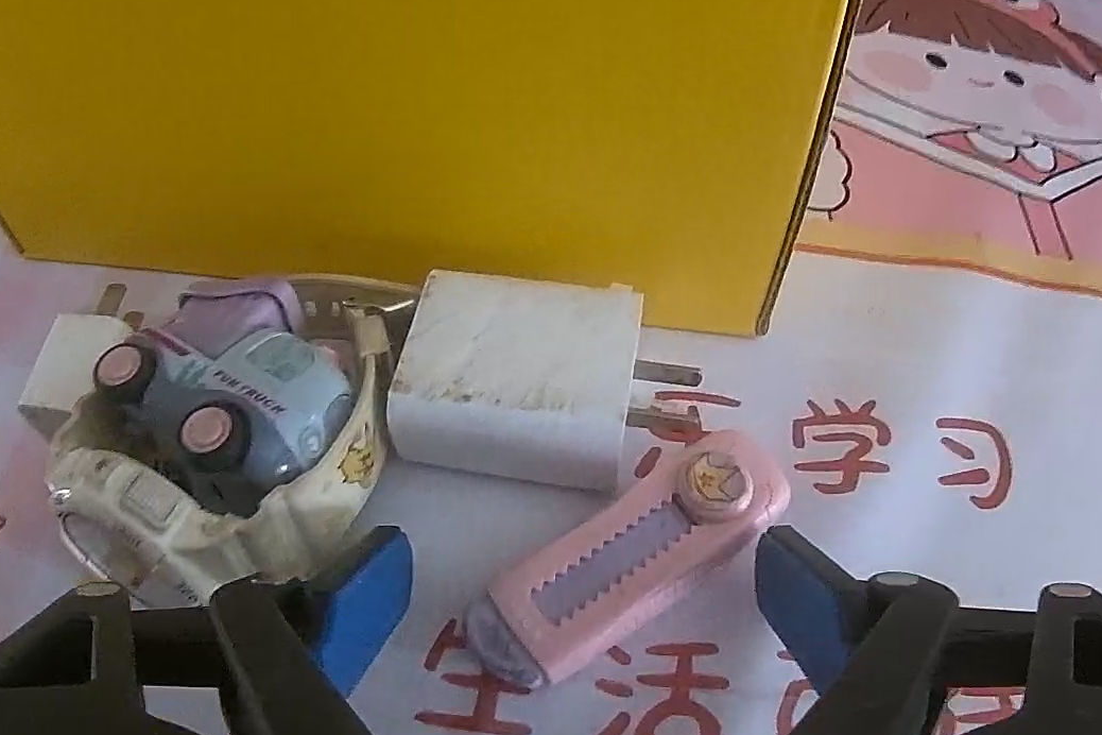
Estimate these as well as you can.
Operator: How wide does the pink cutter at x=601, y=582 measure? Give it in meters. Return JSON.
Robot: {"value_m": 0.024}
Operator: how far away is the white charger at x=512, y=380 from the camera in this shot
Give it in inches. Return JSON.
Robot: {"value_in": 6.5}
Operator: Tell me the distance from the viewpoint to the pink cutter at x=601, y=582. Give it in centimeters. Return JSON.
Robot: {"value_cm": 15.3}
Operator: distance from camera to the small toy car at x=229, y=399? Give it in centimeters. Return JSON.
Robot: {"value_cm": 14.4}
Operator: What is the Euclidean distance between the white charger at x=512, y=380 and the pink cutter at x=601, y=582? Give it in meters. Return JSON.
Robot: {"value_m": 0.045}
